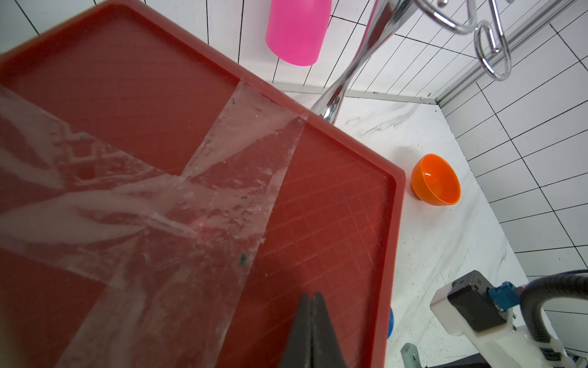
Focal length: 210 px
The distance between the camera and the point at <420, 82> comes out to 24.1 in.
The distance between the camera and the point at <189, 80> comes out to 4.9 in.
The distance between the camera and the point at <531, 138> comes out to 21.0 in.
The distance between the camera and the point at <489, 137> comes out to 23.9 in.
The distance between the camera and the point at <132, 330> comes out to 3.1 in.
